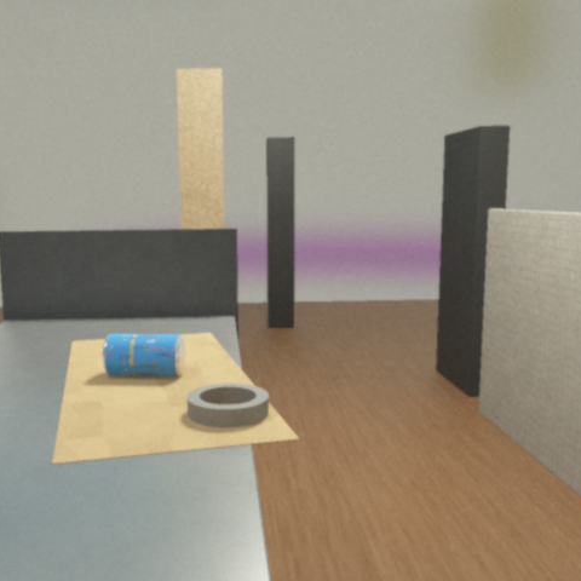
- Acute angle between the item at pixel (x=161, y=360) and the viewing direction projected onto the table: 89 deg
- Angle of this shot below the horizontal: 9 deg
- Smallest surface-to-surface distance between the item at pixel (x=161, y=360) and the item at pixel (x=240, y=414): 11 centimeters
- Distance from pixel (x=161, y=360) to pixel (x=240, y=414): 23 centimeters
